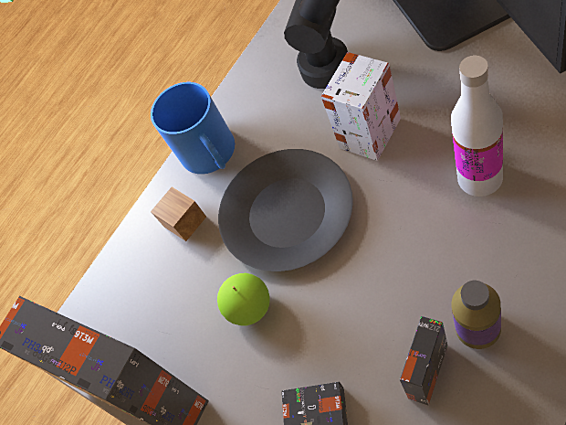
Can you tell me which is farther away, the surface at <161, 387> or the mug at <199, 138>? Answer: the mug at <199, 138>
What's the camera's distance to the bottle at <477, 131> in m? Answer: 0.831 meters
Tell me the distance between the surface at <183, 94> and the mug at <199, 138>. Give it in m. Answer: 0.091 meters
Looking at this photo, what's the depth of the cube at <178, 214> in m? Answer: 1.012 meters
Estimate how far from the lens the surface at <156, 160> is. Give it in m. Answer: 2.005 meters
